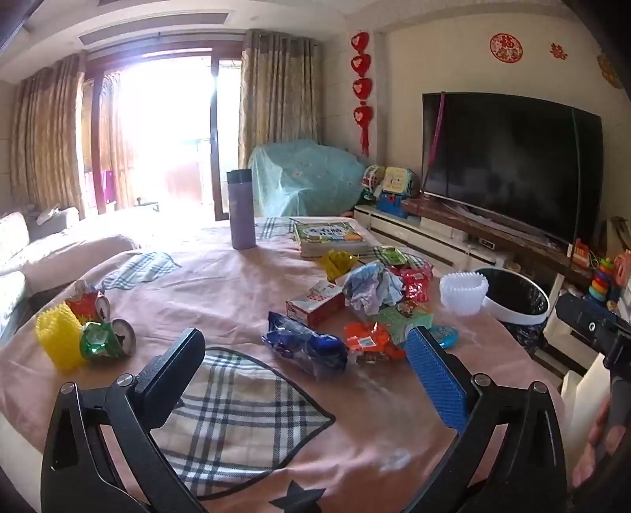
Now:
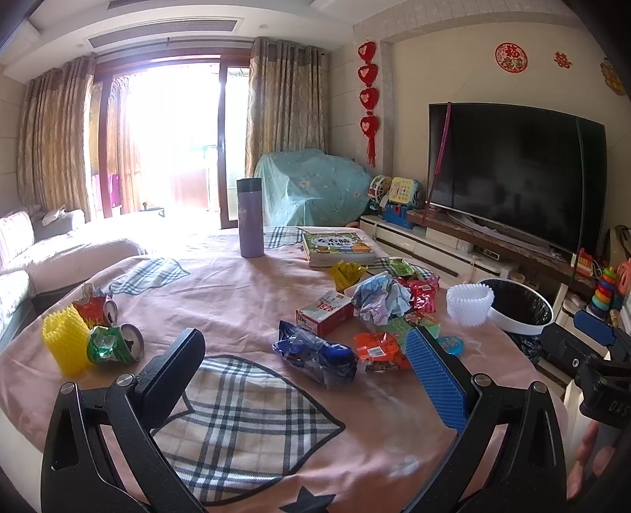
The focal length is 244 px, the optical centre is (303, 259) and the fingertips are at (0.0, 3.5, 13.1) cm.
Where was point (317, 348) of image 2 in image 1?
[306, 338]
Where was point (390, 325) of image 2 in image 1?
[381, 314]
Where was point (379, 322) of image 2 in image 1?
[370, 311]
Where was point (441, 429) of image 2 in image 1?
[434, 421]
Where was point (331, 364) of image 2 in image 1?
[320, 354]
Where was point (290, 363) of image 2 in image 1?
[279, 354]
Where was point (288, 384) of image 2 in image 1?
[277, 376]
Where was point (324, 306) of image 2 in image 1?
[315, 296]
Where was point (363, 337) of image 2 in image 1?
[353, 327]
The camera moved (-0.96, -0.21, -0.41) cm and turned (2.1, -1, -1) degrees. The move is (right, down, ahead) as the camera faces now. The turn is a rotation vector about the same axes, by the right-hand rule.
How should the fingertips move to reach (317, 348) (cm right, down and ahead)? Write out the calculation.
In image 1: (306, 338)
Lens distortion: small
Without the rotation = (306, 338) rotated by (-2.1, 1, 1) degrees = (309, 348)
Shift in x = 309 - 317 = -8 px, too small to triangulate
Depth: about 24.9 cm
Right of the camera: about 1.5 cm
Down from the camera: about 9.5 cm
Offset = (right, down, depth) - fingertips = (1.5, 9.5, 24.9) - (0.0, 3.5, 13.1) = (1.5, 6.0, 11.8) cm
Between the fingers? no
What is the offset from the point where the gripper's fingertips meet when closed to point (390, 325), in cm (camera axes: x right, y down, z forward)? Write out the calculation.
In image 1: (381, 314)
Lens distortion: small
Without the rotation = (381, 314) rotated by (-2.1, 1, 1) degrees = (385, 325)
Shift in x = 385 - 390 = -5 px, too small to triangulate
Depth: about 30.8 cm
Right of the camera: about 11.8 cm
Down from the camera: about 9.0 cm
Offset = (right, down, depth) - fingertips = (11.8, 9.0, 30.8) - (0.0, 3.5, 13.1) = (11.8, 5.5, 17.7) cm
Between the fingers? no
